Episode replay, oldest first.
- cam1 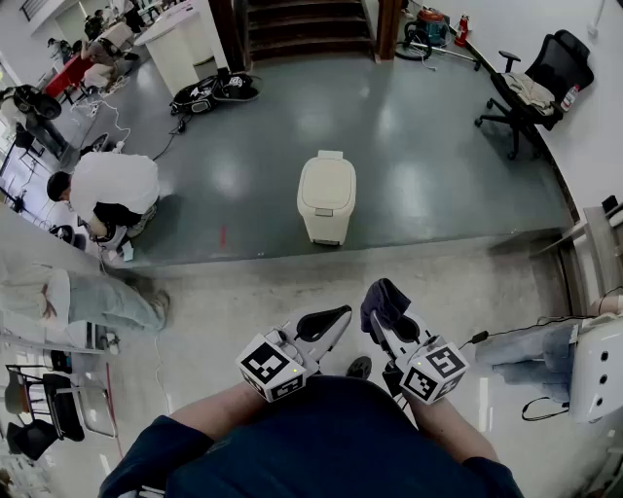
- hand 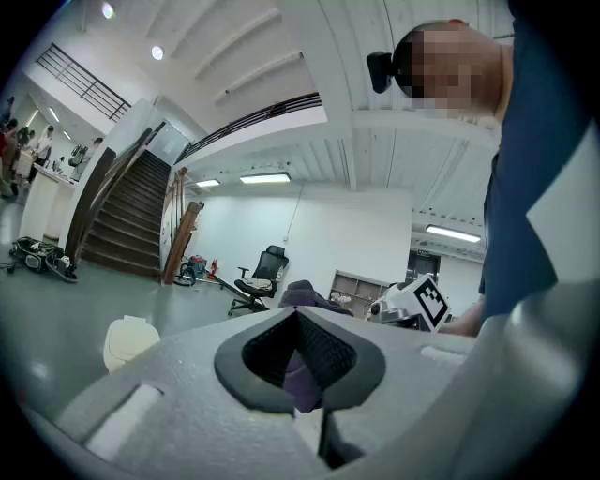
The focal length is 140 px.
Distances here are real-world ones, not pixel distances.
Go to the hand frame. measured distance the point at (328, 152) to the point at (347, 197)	0.83 m
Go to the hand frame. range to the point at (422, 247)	3.14 m
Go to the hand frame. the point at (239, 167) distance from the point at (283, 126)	1.87 m
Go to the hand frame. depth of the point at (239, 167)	3.02 m
